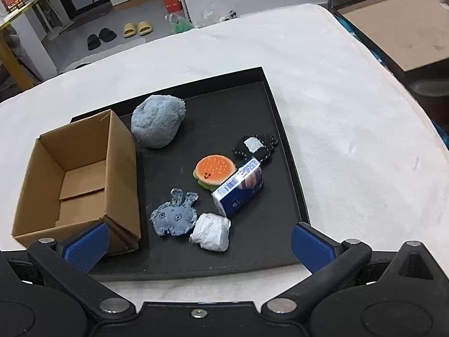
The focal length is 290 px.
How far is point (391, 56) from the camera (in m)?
0.440
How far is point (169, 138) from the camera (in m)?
0.442
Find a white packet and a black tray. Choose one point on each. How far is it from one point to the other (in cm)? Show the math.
White packet: pixel (210, 231), depth ≈ 31.3 cm
Black tray: pixel (283, 148), depth ≈ 39.8 cm
Gap across the image ≈ 14.5 cm
Depth gap = 39.8 - 31.3 = 8.5 cm
Straight-line distance = √(gap across the image² + depth gap²) = √(14.5² + 8.5²) = 16.8 cm
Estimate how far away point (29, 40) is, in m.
1.564
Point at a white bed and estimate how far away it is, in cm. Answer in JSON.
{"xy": [344, 117], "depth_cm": 39.8}
